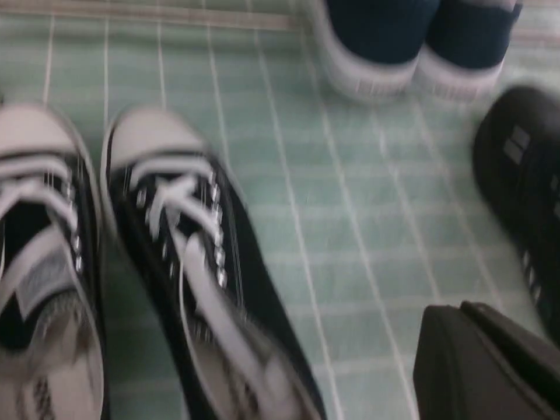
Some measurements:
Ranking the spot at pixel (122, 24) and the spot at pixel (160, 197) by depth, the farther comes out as the spot at pixel (122, 24).
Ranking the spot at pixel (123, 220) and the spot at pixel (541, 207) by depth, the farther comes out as the spot at pixel (541, 207).
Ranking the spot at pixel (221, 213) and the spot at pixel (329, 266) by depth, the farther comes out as the spot at pixel (329, 266).
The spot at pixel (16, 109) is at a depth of 13.5 inches.
